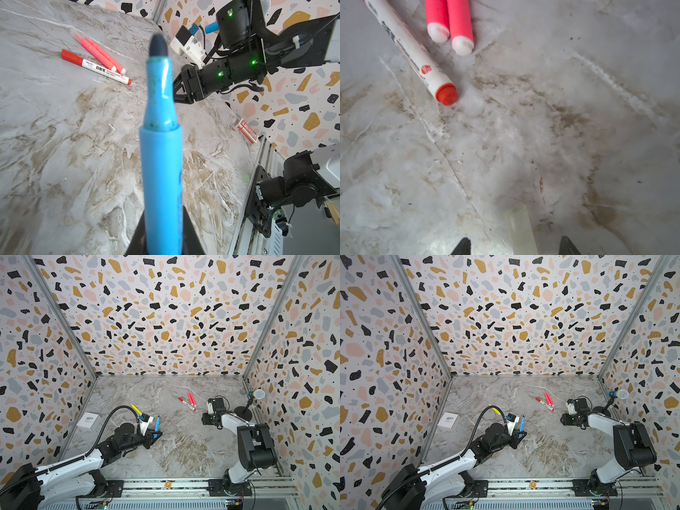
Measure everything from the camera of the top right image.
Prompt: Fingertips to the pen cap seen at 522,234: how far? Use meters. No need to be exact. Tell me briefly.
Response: Approximately 0.02 meters.

